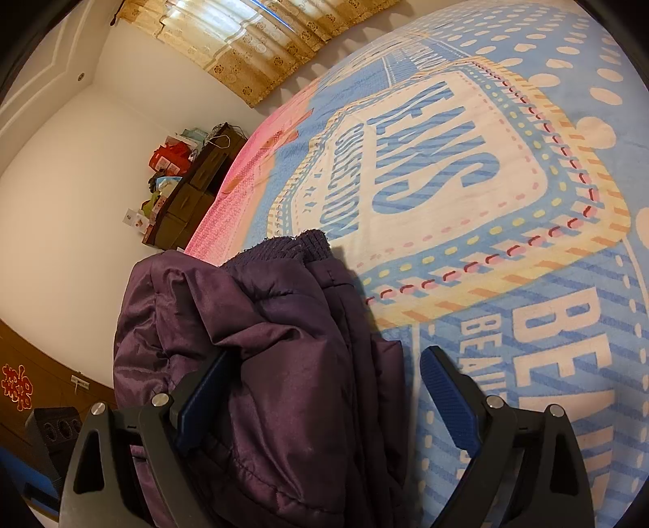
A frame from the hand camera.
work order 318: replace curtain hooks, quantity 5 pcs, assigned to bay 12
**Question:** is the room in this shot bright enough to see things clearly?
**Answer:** yes, it's well lit

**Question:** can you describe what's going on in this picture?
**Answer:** a dark purple padded garment lies bunched up on a bed with a colourful, mostly blue patterned cover, with black gripper jaws close to it. behind the bed there's a brown piece of furniture with clutter on it, white walls and a patterned yellowish curtain. the view is tilted, and a brown door with a red decoration shows at the lower left.

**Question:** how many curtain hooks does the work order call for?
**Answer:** 5 pcs

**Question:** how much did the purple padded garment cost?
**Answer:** i can't tell its price from the photo.

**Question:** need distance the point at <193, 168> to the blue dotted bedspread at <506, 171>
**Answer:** About 192.4 centimeters

